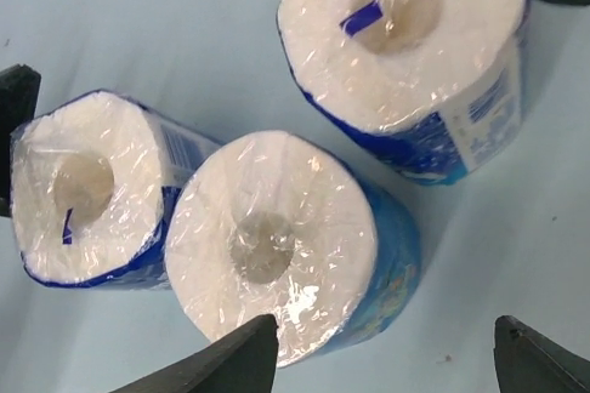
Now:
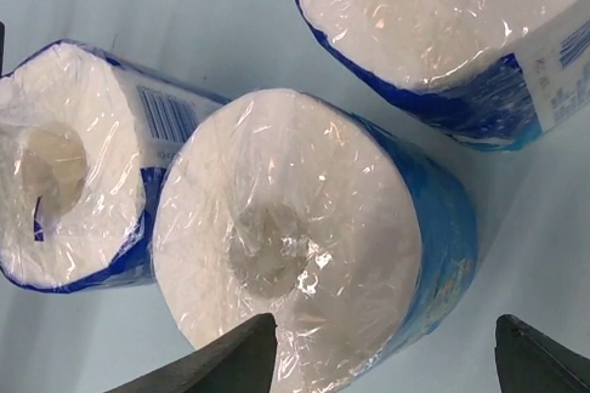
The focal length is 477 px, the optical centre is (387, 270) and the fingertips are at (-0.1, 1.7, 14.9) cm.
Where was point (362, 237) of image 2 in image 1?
[335, 235]
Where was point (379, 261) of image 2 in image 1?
[346, 252]
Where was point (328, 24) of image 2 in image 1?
[314, 88]
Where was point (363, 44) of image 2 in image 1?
[338, 102]
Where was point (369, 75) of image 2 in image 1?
[342, 123]
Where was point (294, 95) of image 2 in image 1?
[286, 135]
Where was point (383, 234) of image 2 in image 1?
[350, 233]
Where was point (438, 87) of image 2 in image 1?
[389, 132]
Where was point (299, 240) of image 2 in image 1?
[287, 238]
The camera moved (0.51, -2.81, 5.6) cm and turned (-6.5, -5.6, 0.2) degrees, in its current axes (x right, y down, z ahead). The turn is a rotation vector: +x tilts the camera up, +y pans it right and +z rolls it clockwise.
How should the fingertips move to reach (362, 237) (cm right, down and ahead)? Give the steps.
Match in image 1: (335, 235)
Lens distortion: small
With the camera's turn undone = (335, 235) rotated by (6.5, 5.6, -0.2) degrees = (381, 180)
Shift in y = 180 − 237 = -57 px
Pixels from centre = 180 − 270 = -90 px
Depth = (focal length × move down − pixels from centre × move ahead) / shift = (477 × (-2.81) − (-90) × 5.6) / (-57) = (-1340.37 − (-504)) / (-57) = -836.37 / (-57) = 14.7 cm
Right of the camera = (x − centre x) × depth / focal length = (362 − 387) × 14.7 / 477 = -0.8 cm
Down from the camera = (y − centre y) × depth / focal length = (237 − 270) × 14.7 / 477 = -1.0 cm
Offset = (right, down, depth) − fingertips = (-0.8, -1.0, 14.7) − (-0.1, 1.7, 14.9) = (-0.7, -2.7, -0.2) cm
Between the fingers? no
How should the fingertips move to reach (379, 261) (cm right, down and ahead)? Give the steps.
Match in image 1: (346, 252)
Lens distortion: small
With the camera's turn undone = (346, 252) rotated by (6.5, 5.6, -0.2) degrees = (392, 198)
Shift in y = 198 − 261 = -63 px
Pixels from centre = 198 − 270 = -72 px
Depth = (focal length × move down − pixels from centre × move ahead) / shift = (477 × (-2.81) − (-72) × 5.6) / (-63) = (-1340.37 − (-403.2)) / (-63) = -937.17 / (-63) = 14.9 cm
Right of the camera = (x − centre x) × depth / focal length = (379 − 387) × 14.9 / 477 = -0.2 cm
Down from the camera = (y − centre y) × depth / focal length = (261 − 270) × 14.9 / 477 = -0.3 cm
Offset = (right, down, depth) − fingertips = (-0.2, -0.3, 14.9) − (-0.1, 1.7, 14.9) = (-0.1, -2.0, 0.0) cm
Between the fingers? maybe
